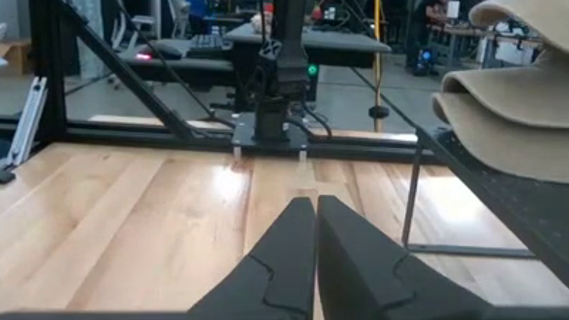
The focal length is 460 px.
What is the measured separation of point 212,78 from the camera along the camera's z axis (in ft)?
4.13

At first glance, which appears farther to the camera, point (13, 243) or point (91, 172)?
point (91, 172)

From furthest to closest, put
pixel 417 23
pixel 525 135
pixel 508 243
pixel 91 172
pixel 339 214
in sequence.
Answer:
pixel 417 23
pixel 91 172
pixel 508 243
pixel 525 135
pixel 339 214

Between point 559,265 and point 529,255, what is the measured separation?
12.02 inches

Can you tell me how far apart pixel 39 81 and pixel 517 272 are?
2.345 ft

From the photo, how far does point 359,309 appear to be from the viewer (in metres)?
0.07

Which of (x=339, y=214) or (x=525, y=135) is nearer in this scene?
(x=339, y=214)

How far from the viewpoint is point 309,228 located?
0.09 metres

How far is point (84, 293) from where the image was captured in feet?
1.32

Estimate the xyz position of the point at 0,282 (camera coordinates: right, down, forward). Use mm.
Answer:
(-250, 108, 405)

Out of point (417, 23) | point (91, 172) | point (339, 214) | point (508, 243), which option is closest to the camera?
point (339, 214)

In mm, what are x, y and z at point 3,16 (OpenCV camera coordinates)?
(-3141, -1607, 4978)

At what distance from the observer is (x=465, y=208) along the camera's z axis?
62.6 centimetres

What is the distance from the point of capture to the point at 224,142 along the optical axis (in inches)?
30.26

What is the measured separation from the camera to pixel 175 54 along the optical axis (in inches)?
51.29

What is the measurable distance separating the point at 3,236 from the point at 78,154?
0.25 meters

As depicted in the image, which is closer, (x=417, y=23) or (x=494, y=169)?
(x=494, y=169)

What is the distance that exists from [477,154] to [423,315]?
0.33 meters

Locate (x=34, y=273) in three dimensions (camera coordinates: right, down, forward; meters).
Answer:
(-0.229, 0.104, 0.421)

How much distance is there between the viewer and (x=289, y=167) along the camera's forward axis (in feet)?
2.39

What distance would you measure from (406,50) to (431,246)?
4.62 metres

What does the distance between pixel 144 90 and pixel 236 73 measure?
0.54 metres

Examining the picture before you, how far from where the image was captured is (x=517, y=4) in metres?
0.37
